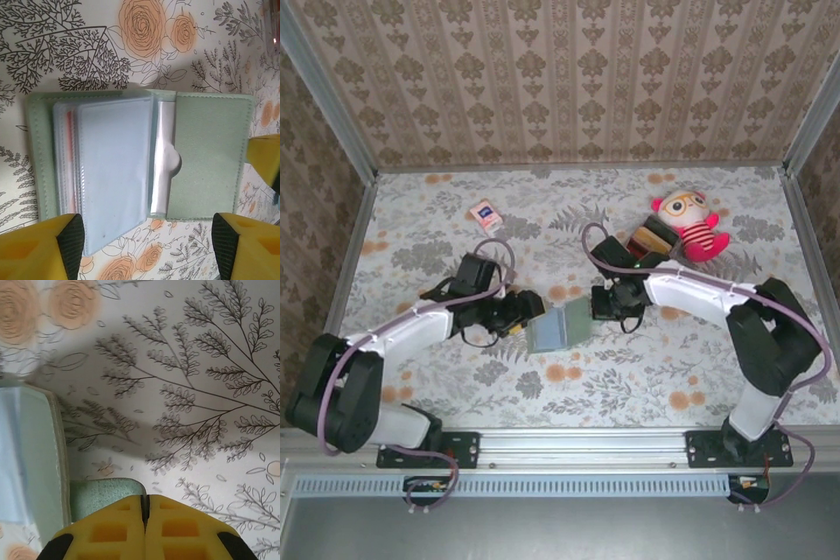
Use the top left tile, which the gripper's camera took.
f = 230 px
Left or right of the gripper: the grey-green wallet located at (211, 151)?
right
Work out how far left or right the credit cards located at (70, 145) is from the claw.
4.0 centimeters left
How much more must the gripper move forward for its fingers to be level with the credit cards located at (70, 145)?
3.6 centimeters
